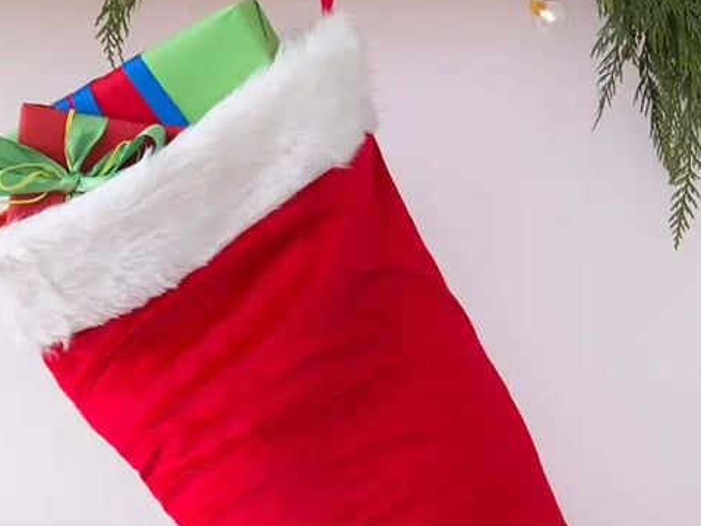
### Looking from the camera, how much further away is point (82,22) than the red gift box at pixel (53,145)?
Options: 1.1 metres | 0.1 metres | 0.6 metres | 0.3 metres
0.3 metres

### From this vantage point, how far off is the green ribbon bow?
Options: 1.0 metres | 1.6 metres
1.6 metres

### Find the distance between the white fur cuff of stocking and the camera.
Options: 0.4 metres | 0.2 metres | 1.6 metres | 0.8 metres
1.6 metres

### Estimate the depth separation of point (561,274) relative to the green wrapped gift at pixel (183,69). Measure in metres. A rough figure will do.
0.3 metres

